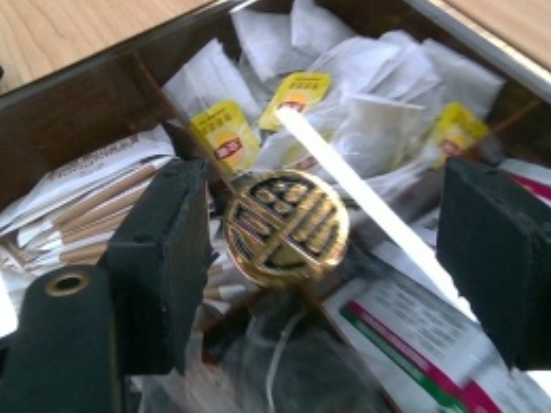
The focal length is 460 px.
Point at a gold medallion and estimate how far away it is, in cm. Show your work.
Location: (287, 217)
Edges: (223, 228), (346, 228)
Size in the image = 346 - 223 = 123 px
Physical size ≈ 3.2 cm
Depth = focal length * physical size / size in the image = 460 * 3.2 / 123 = 12.0 cm
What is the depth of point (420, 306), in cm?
15.2
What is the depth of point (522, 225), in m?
0.074
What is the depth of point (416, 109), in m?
0.188
